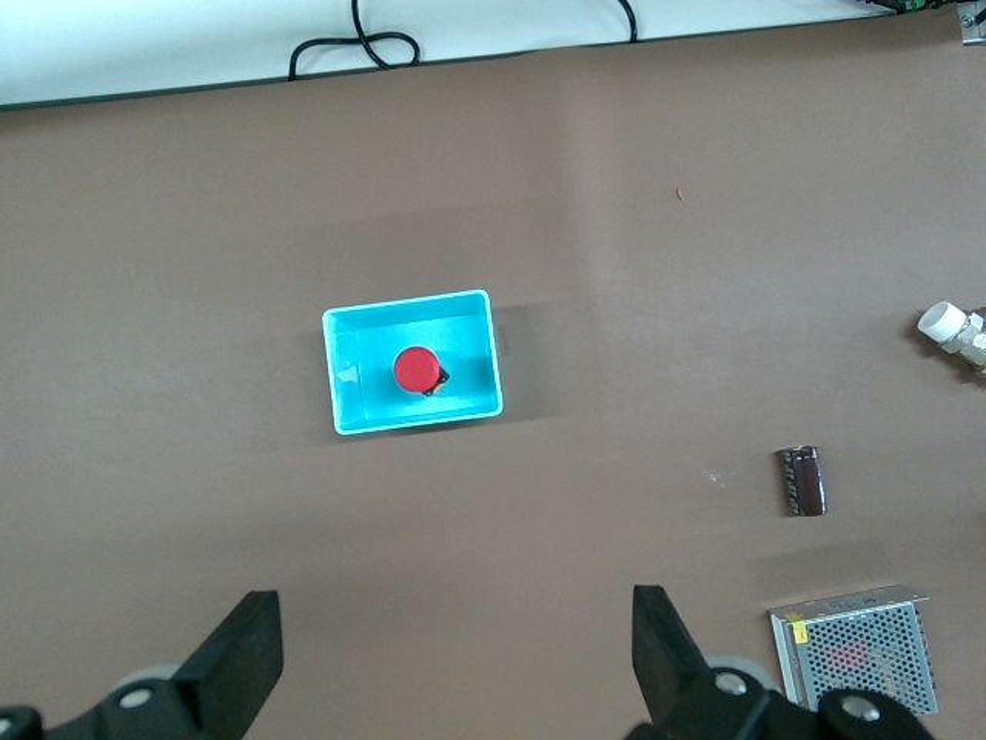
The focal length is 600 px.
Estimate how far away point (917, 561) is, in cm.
55.8
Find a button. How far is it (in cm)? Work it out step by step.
Pixel: (413, 370)
Edge pixels: (401, 351), (435, 391)
Apparent size = √((435 − 401)² + (391 − 351)²) = 52 px
True size ≈ 4.4 cm
Distance from the camera = focal length × true size ÷ apparent size = 600 × 4.4 ÷ 52 = 50.8 cm
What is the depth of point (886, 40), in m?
0.581
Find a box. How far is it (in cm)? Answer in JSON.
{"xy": [470, 380], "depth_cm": 57.8}
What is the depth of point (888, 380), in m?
0.566
